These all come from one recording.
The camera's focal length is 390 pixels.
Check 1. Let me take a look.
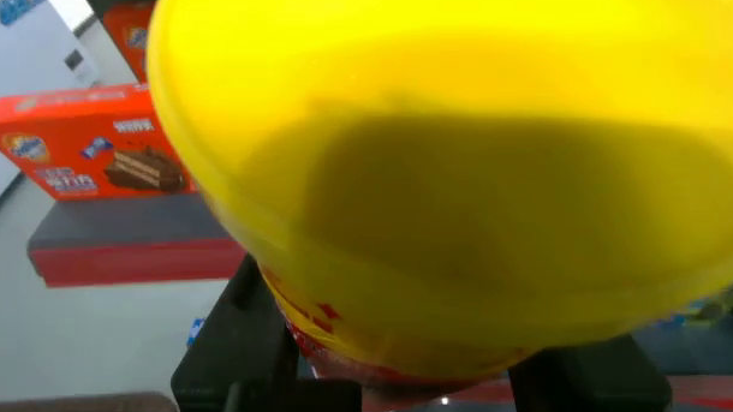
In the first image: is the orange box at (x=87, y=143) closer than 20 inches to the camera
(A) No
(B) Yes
(B) Yes

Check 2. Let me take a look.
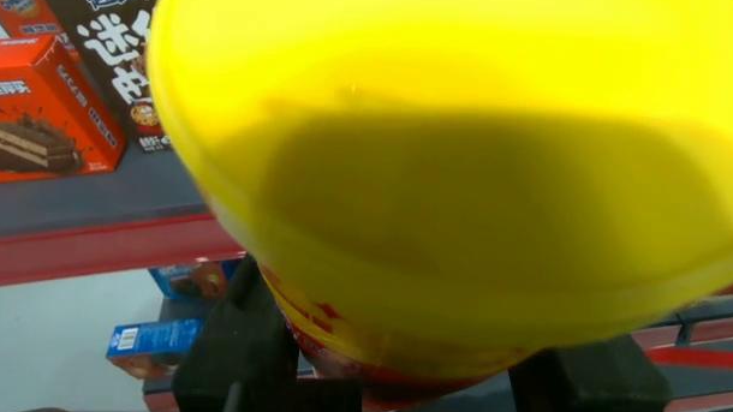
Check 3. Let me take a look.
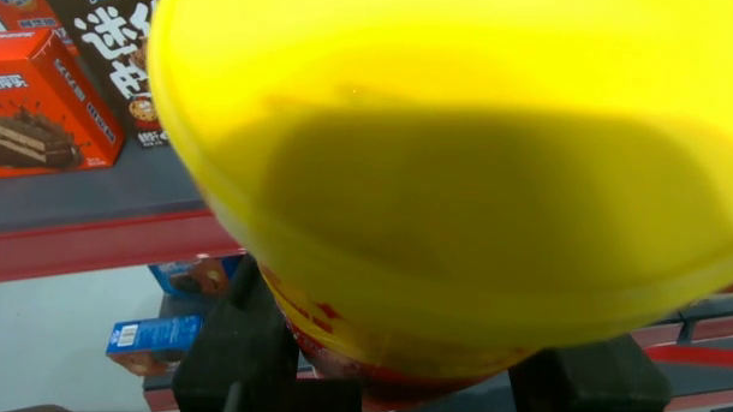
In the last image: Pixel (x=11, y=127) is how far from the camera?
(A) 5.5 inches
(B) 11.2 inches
(B) 11.2 inches

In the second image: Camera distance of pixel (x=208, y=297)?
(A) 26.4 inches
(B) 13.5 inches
(A) 26.4 inches

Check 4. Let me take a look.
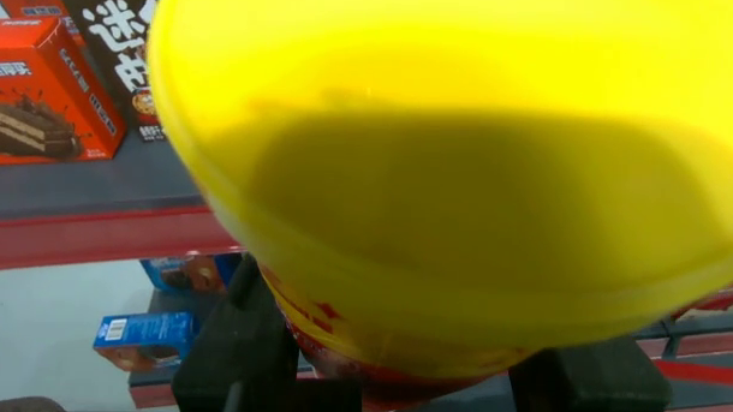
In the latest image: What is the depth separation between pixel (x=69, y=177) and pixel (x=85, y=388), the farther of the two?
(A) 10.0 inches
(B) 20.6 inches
(B) 20.6 inches

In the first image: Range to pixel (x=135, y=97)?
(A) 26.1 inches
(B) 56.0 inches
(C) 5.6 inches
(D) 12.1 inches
(D) 12.1 inches

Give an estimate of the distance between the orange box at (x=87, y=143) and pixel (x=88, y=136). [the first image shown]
0.3 inches.

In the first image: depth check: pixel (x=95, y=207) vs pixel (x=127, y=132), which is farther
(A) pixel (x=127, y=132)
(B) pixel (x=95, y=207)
(B) pixel (x=95, y=207)

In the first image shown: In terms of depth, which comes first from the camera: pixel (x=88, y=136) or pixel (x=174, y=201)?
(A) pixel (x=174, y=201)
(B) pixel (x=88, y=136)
(B) pixel (x=88, y=136)

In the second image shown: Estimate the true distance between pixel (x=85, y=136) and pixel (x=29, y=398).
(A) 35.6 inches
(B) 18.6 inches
(A) 35.6 inches

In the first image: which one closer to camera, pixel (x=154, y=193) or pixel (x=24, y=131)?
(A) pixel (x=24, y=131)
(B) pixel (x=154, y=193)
(A) pixel (x=24, y=131)

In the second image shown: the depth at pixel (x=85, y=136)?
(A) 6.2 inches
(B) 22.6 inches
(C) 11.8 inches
(C) 11.8 inches

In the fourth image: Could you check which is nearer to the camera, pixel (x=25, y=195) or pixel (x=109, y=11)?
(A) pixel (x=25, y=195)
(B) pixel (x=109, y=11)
(B) pixel (x=109, y=11)

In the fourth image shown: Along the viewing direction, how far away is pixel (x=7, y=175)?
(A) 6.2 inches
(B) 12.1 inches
(B) 12.1 inches

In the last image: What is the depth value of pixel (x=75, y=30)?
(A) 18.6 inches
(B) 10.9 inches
(B) 10.9 inches

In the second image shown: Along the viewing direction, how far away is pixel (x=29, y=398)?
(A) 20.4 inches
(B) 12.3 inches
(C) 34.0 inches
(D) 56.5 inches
(C) 34.0 inches

